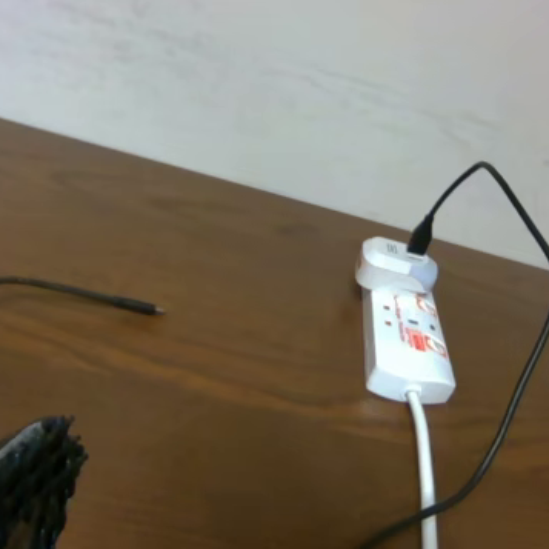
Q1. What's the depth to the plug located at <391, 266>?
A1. 17.0 inches

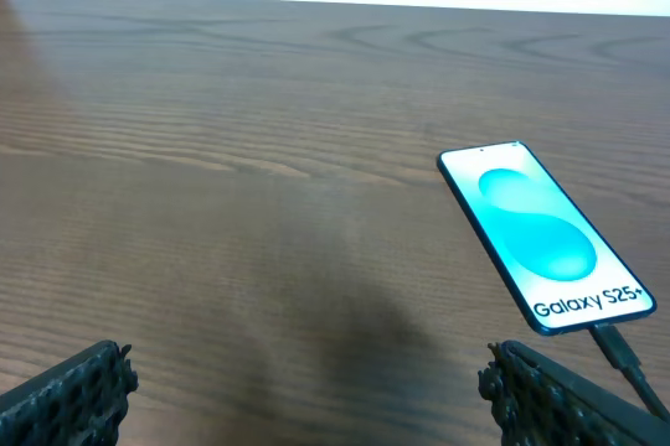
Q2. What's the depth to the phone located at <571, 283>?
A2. 9.4 inches

